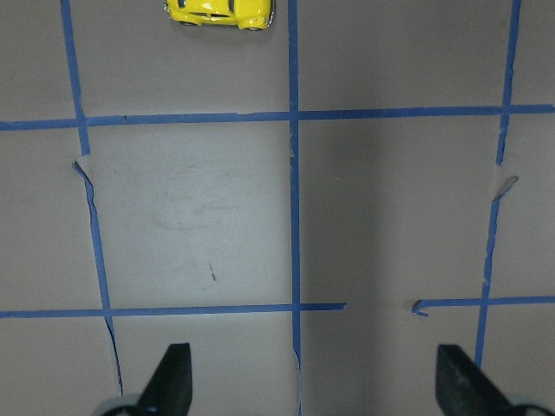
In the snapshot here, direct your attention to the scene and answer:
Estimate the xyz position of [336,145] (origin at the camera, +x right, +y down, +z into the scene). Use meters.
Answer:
(0.064, -0.072, 0.463)

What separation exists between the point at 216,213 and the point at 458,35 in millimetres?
337

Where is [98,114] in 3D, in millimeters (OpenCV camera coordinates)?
(-206, -104, 451)

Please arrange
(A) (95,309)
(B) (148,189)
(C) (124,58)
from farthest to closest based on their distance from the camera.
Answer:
1. (A) (95,309)
2. (B) (148,189)
3. (C) (124,58)

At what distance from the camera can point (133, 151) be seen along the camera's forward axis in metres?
0.46

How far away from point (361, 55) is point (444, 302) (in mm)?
322

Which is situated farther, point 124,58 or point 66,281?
point 66,281

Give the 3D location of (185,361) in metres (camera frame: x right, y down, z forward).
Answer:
(-0.032, 0.052, 0.135)

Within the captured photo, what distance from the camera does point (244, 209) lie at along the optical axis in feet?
1.58

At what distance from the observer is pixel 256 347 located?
1.725 ft

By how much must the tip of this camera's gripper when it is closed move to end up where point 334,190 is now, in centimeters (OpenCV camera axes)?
(5.1, -7.9, 31.6)

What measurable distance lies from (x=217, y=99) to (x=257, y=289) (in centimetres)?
23.6

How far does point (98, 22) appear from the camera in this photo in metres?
0.43

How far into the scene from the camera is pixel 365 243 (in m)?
0.49

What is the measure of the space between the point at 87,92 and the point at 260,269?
0.29 meters

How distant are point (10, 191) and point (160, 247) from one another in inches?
7.30

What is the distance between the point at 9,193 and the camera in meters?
0.47

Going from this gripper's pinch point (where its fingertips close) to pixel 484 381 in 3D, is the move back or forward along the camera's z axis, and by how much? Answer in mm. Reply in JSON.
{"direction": "back", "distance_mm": 43}

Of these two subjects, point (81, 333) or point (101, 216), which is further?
point (81, 333)

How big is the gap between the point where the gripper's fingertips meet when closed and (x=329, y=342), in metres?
0.39

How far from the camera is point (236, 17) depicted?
0.41m

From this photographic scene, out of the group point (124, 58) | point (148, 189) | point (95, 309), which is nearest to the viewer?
point (124, 58)

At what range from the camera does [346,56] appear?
1.442 feet

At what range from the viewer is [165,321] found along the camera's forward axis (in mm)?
516

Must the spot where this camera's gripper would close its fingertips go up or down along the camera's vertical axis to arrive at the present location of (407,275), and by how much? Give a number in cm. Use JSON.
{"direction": "down", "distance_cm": 2.7}

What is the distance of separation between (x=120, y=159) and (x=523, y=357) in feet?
1.89

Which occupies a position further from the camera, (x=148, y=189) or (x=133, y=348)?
(x=133, y=348)
